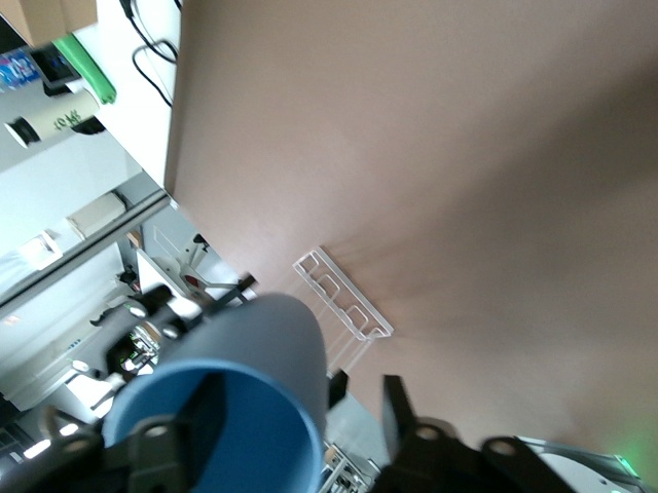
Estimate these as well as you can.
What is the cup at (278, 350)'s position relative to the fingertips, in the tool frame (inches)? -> Should be 0.4 in to the left, 0.9 in up and 0.6 in back.
